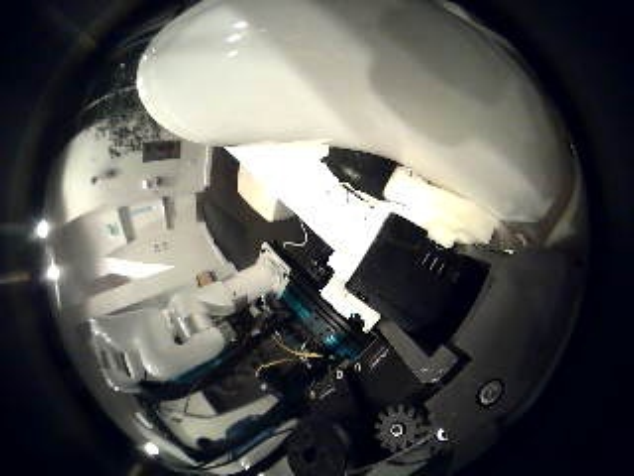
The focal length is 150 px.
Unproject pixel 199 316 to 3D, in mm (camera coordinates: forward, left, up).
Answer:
(247, 250, -179)

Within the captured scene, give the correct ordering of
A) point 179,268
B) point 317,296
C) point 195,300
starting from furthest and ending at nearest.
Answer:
1. point 179,268
2. point 317,296
3. point 195,300

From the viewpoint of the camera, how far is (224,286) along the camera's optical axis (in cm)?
33.8

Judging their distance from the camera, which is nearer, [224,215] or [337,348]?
[337,348]

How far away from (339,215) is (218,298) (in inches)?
14.08

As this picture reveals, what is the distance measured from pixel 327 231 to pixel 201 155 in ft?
9.839

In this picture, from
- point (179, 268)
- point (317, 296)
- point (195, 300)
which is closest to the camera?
point (195, 300)

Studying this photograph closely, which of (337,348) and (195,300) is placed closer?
(195,300)

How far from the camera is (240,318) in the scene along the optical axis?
50.3cm

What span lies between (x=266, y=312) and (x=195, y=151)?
114.54 inches

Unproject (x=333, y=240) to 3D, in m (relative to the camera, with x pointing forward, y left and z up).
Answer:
(0.384, -0.048, -0.019)

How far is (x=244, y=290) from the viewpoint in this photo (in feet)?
1.195

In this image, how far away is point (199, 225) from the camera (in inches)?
107.42

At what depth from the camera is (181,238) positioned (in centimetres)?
233.2

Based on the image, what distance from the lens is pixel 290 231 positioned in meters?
1.360

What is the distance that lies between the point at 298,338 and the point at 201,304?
1.580ft

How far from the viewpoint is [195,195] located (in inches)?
95.06

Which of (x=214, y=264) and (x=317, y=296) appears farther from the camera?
(x=214, y=264)

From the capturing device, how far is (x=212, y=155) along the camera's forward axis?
216.7cm

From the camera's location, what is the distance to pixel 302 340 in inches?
22.78

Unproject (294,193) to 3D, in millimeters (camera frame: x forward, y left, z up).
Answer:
(425, 60, 116)

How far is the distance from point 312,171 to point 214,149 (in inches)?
110.38

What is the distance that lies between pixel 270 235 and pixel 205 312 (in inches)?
51.86
